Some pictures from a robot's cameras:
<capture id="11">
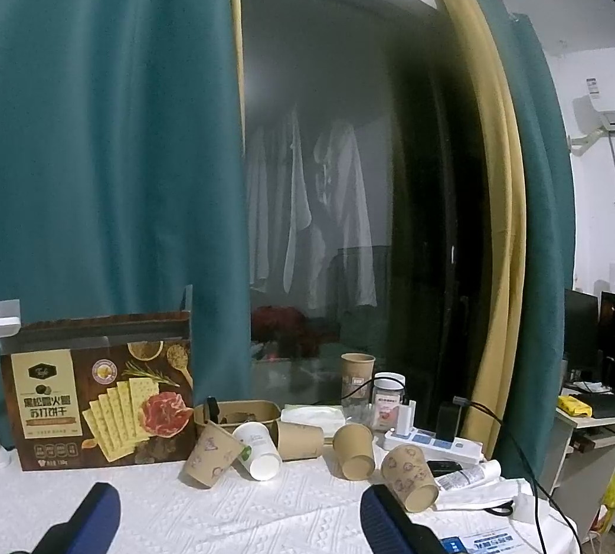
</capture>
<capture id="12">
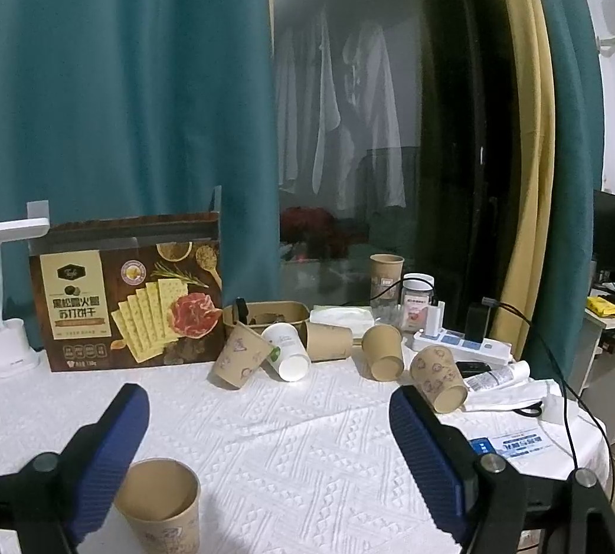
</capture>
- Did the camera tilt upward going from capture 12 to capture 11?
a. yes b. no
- a
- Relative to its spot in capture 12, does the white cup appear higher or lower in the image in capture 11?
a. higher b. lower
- b
